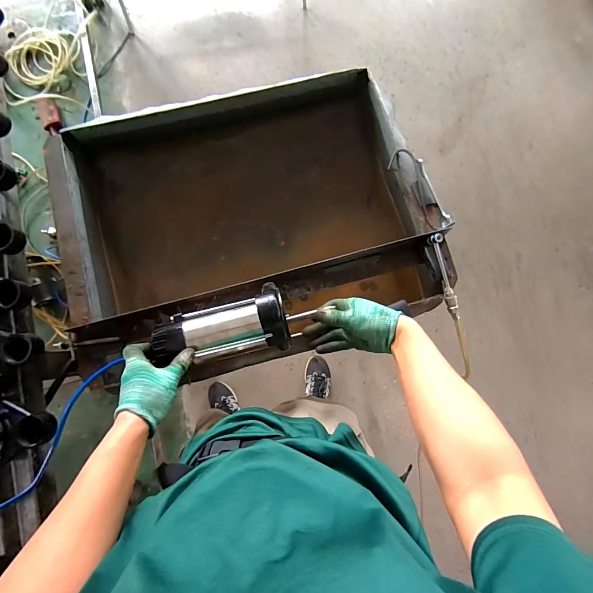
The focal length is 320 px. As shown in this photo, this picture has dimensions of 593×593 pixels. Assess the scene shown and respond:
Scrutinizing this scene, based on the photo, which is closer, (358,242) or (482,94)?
(358,242)

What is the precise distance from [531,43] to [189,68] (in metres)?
1.695

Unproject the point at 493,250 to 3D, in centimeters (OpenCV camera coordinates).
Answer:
(88.9, -20.7, 144.9)

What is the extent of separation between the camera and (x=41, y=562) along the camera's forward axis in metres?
0.312

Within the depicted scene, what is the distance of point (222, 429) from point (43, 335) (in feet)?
4.400

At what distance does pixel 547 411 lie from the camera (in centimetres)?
138.7

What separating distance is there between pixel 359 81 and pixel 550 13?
166.2 cm

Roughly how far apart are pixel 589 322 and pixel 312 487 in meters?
1.633

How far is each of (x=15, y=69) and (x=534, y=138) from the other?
252.6 centimetres

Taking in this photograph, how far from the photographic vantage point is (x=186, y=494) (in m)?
0.340

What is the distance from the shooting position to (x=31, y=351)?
22.77 inches

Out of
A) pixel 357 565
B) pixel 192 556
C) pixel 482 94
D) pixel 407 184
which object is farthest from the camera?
pixel 482 94

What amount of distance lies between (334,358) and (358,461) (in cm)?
100.8

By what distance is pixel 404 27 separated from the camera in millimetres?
1587

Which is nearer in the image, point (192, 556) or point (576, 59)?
point (192, 556)

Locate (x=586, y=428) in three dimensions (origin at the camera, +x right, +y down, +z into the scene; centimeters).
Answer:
(125.5, 57.0, 138.9)

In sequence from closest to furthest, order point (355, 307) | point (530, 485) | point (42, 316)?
point (530, 485) < point (355, 307) < point (42, 316)

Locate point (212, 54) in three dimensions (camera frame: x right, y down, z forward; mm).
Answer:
(-420, -1210, 1608)

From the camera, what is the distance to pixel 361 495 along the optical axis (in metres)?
0.335

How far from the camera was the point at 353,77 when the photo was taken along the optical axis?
74.0 centimetres

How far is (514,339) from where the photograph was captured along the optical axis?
54.62 inches

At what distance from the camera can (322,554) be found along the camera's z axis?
0.746 feet

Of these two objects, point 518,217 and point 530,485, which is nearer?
point 530,485
